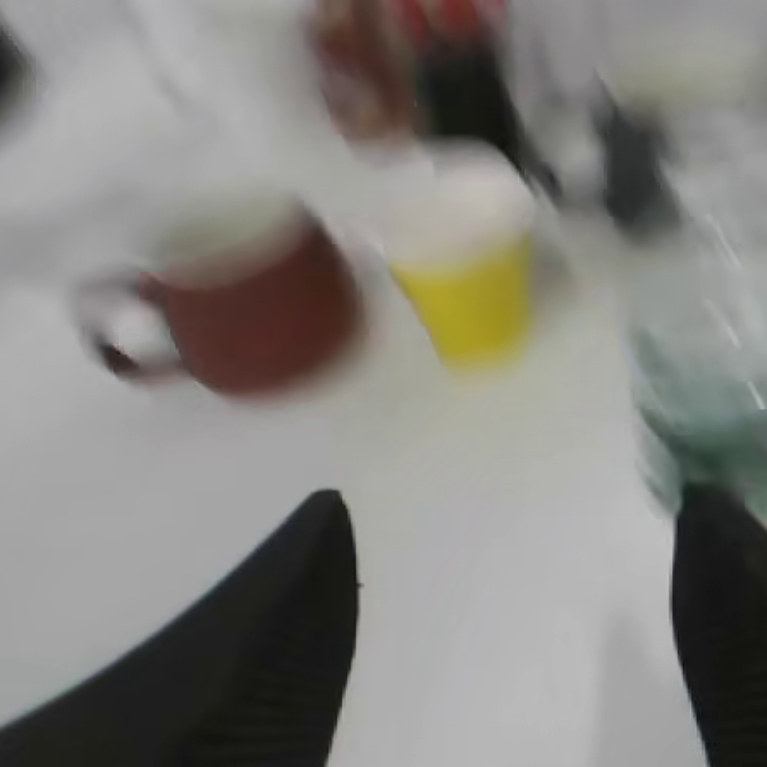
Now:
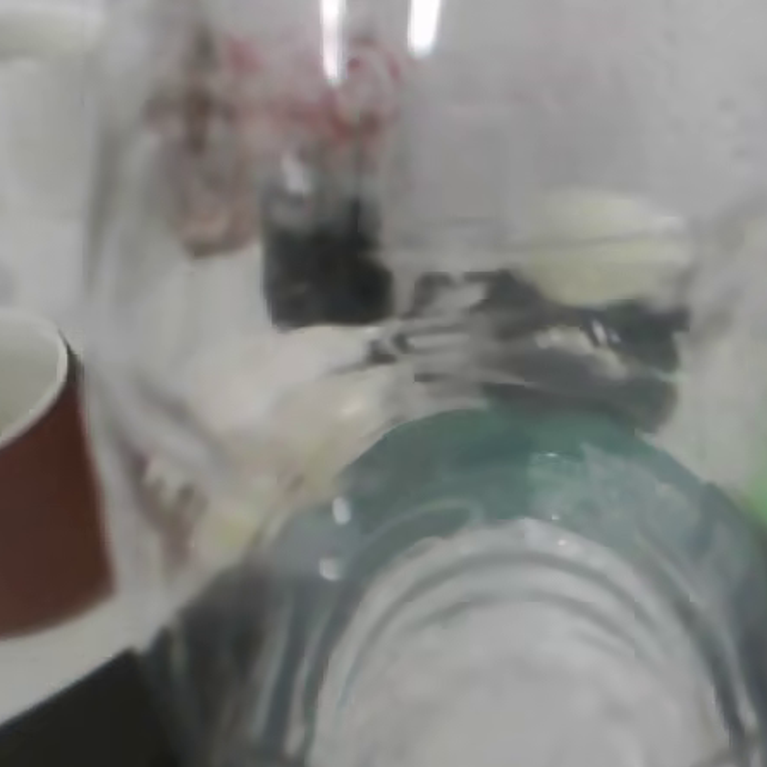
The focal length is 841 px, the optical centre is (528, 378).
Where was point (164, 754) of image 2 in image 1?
on the gripper
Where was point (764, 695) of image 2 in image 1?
on the gripper
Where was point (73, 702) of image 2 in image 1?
on the gripper
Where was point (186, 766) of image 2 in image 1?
on the gripper
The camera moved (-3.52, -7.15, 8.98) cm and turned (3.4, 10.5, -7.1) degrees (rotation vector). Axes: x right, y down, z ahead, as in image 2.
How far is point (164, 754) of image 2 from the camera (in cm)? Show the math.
Match in image 1: it moves with the camera, so can't triangulate
Depth: about 6.3 cm
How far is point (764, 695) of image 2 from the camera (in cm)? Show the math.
Match in image 1: it moves with the camera, so can't triangulate
Depth: about 8.8 cm
